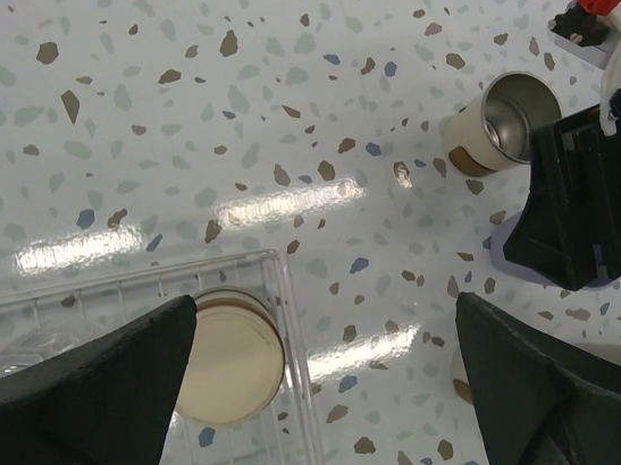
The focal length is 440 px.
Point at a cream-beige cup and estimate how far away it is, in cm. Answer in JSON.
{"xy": [486, 136], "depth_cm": 35.1}
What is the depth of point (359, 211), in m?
0.399
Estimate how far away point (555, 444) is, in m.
0.080
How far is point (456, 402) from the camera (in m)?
0.407
